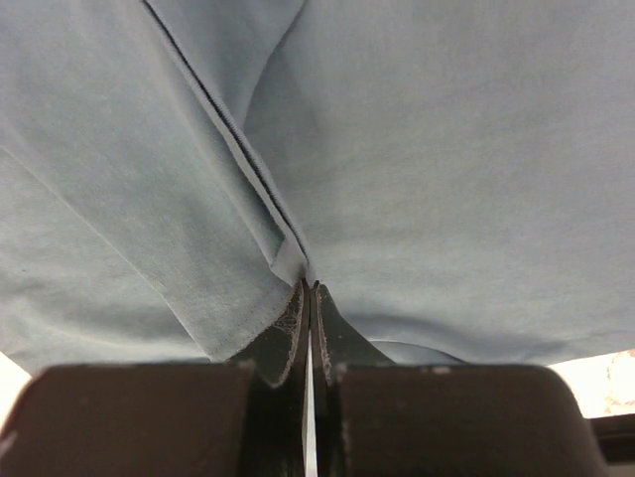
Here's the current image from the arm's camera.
Along the gripper's forward direction, how far do the fingertips have left to the blue-grey cloth at pixel (x=427, y=156)? 5.6 centimeters.
Is the gripper to the left of the blue-grey cloth at pixel (x=427, y=156) in the image? Return a boolean. True
